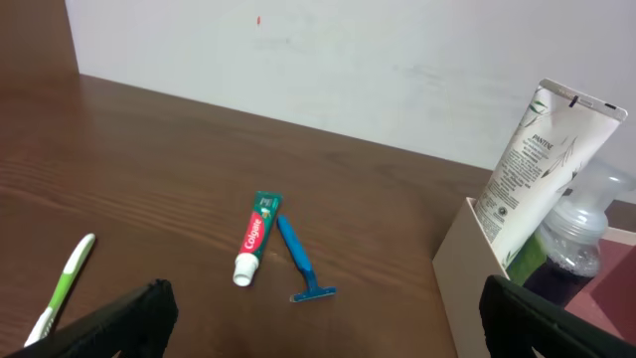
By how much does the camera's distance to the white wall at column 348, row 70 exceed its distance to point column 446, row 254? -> It's 22.8 cm deeper.
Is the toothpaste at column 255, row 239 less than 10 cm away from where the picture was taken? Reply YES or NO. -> NO.
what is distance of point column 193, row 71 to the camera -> 60.0 cm or so.
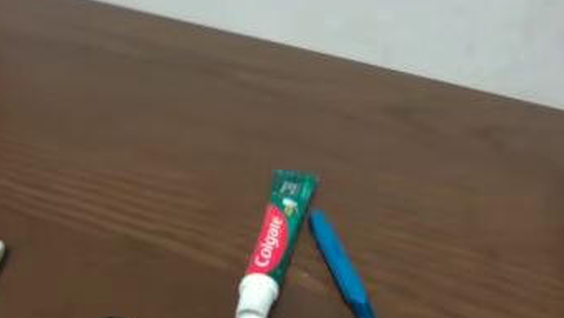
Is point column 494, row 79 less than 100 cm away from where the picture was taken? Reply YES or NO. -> YES.
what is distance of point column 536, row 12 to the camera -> 52.3 cm or so.
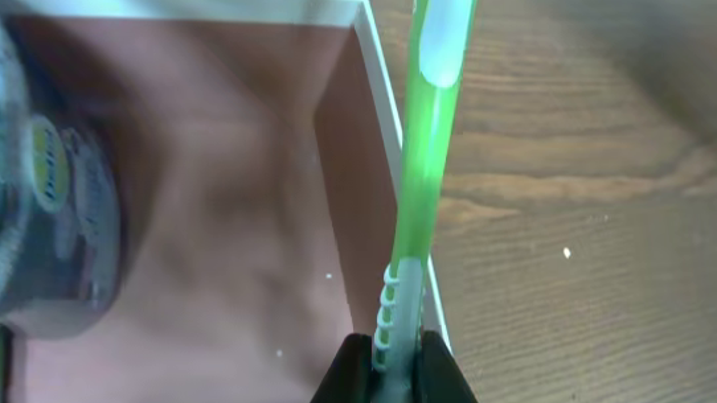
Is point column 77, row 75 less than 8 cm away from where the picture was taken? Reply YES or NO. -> NO.
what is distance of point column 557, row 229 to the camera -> 24.8 cm or so.
